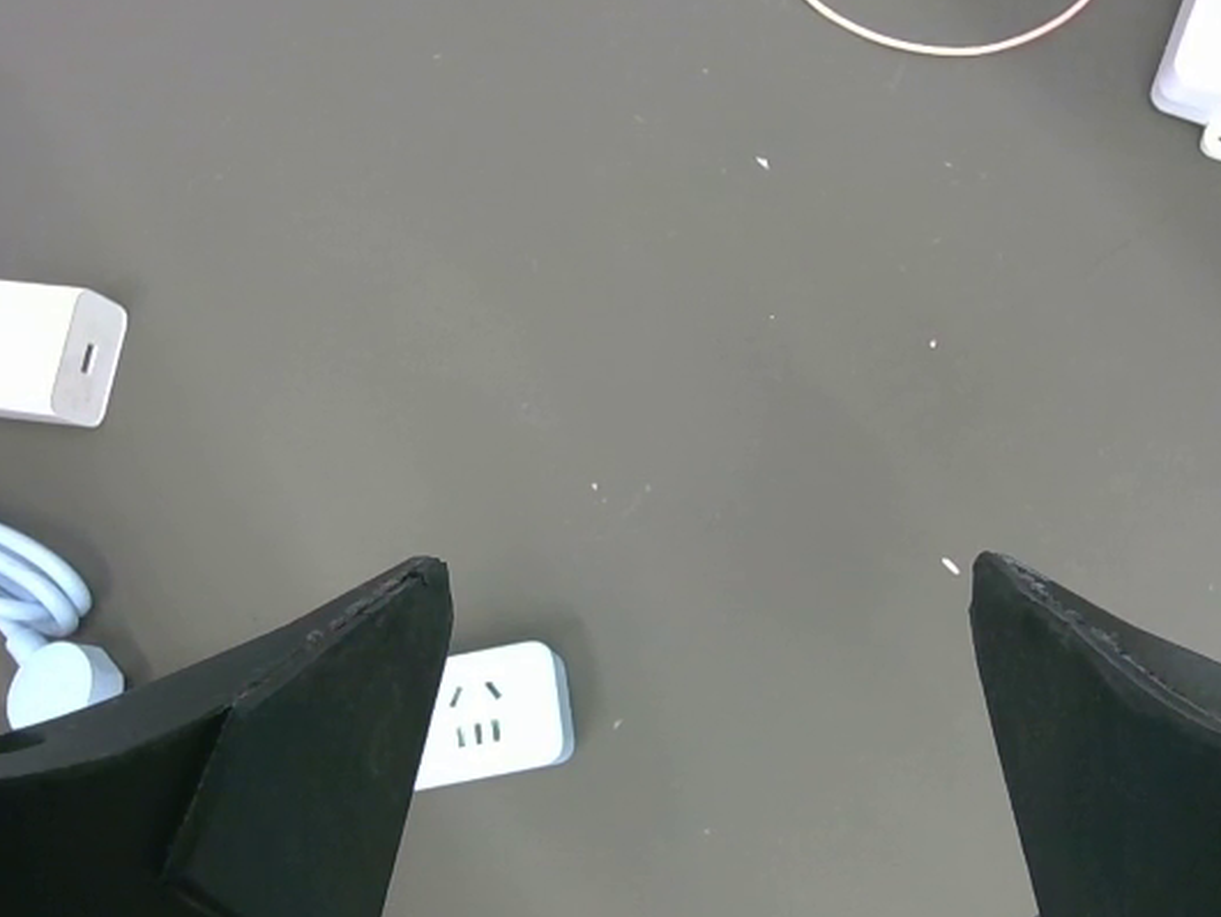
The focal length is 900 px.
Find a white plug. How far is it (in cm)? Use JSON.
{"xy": [487, 715], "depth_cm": 31.9}
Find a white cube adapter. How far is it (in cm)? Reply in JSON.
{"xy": [33, 351], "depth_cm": 35.5}
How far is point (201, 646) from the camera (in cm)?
35.9
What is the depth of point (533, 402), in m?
0.370
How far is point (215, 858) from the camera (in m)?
0.081
